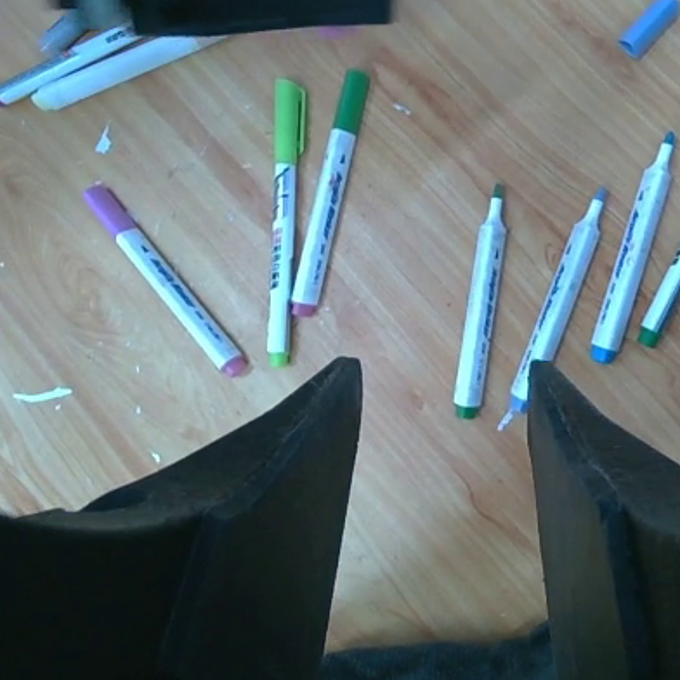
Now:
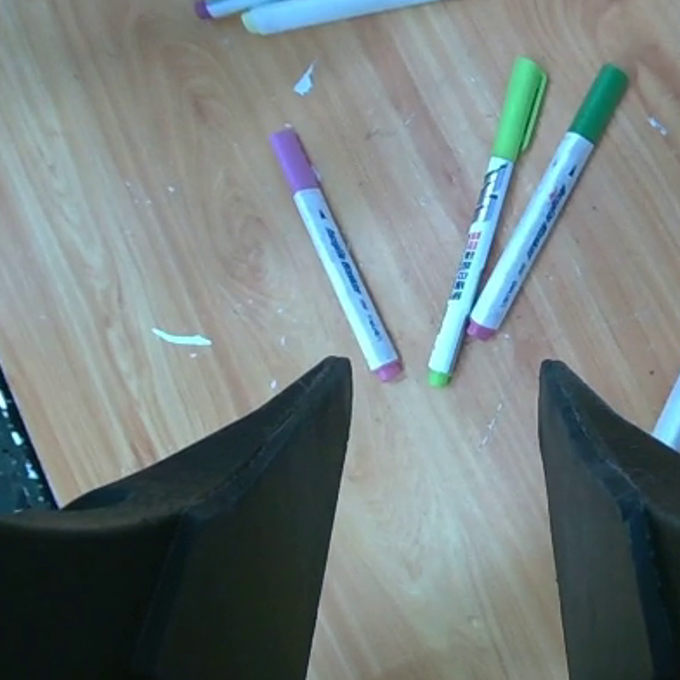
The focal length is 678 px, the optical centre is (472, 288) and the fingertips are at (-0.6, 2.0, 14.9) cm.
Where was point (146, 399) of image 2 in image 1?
[21, 461]
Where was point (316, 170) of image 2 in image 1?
[132, 214]
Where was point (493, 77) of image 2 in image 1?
[263, 100]
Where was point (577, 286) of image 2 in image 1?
[372, 252]
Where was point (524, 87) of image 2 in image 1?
[288, 102]
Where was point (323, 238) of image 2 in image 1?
[150, 269]
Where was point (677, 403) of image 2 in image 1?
[472, 322]
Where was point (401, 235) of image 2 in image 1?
[219, 249]
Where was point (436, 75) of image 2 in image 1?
[215, 110]
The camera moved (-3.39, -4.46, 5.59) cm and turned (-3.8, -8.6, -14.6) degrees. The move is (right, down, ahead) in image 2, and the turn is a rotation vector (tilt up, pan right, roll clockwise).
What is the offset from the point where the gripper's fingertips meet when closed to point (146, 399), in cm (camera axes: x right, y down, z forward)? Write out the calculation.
Same point in image 1: (21, 461)
Lens distortion: small
Corrected for the turn = (21, 461) rotated by (3.8, 8.6, 14.6) degrees = (138, 306)
Disparity in y = 306 - 399 = -93 px
Pixels from centre = 306 - 288 = 18 px
Depth = (focal length · move down - pixels from centre · move ahead) / disparity = (678 · (-4.46) - 18 · 5.59) / (-93) = (-3023.88 - 100.62) / (-93) = -3124.5 / (-93) = 33.6 cm
Right of the camera = (x - centre x) · depth / focal length = (146 - 472) · 33.6 / 678 = -16.2 cm
Down from the camera = (y - centre y) · depth / focal length = (399 - 288) · 33.6 / 678 = 5.5 cm
Offset = (right, down, depth) - fingertips = (-16.2, 5.5, 33.6) - (-0.6, 2.0, 14.9) = (-15.6, 3.5, 18.7) cm
Would closing now pinch that exact spot? no
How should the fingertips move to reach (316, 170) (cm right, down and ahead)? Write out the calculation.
Same point in image 1: (132, 214)
Lens distortion: small
Corrected for the turn = (132, 214) rotated by (3.8, 8.6, 14.6) degrees = (280, 107)
Disparity in y = 107 - 170 = -63 px
Pixels from centre = 107 - 288 = -181 px
Depth = (focal length · move down - pixels from centre · move ahead) / disparity = (678 · (-4.46) - (-181) · 5.59) / (-63) = (-3023.88 - (-1011.79)) / (-63) = -2012.09 / (-63) = 31.9 cm
Right of the camera = (x - centre x) · depth / focal length = (316 - 472) · 31.9 / 678 = -7.3 cm
Down from the camera = (y - centre y) · depth / focal length = (170 - 288) · 31.9 / 678 = -5.6 cm
Offset = (right, down, depth) - fingertips = (-7.3, -5.6, 31.9) - (-0.6, 2.0, 14.9) = (-6.7, -7.6, 17.0) cm
Would closing now pinch that exact spot? no
